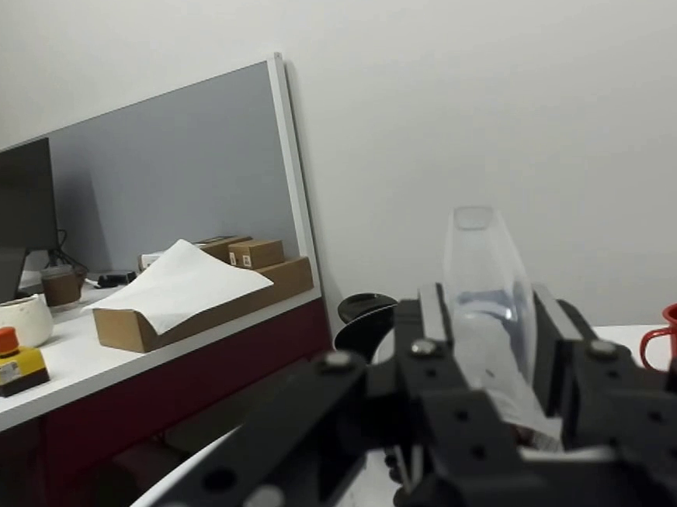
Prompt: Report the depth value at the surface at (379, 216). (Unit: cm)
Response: 119.4 centimeters

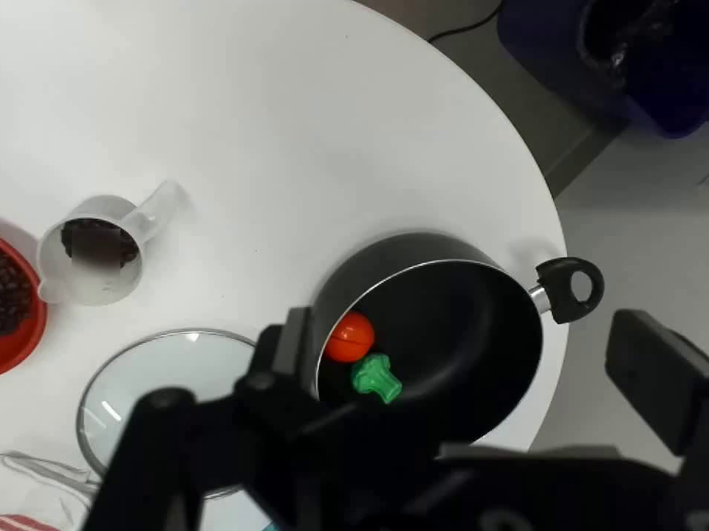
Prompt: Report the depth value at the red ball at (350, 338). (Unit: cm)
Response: 57.8 centimeters

